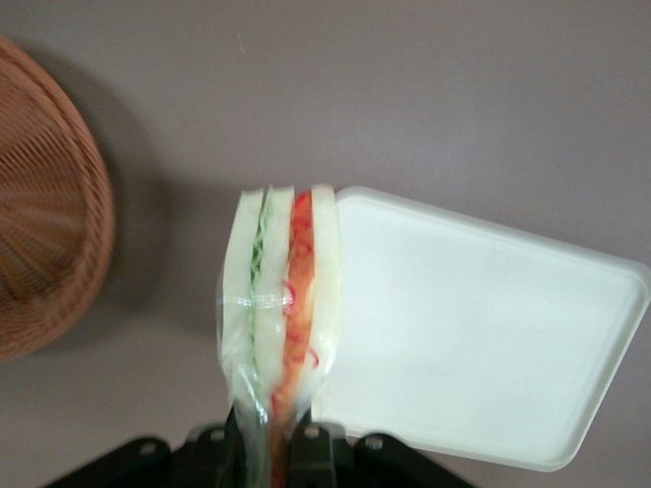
Point to a sandwich, then give the depth in m. Return JSON.
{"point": [280, 295], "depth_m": 0.145}
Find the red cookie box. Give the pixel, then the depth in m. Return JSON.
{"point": null, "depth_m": null}
At which pixel can you see the basket, and how far away, in m? Return JSON.
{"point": [42, 234], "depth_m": 0.368}
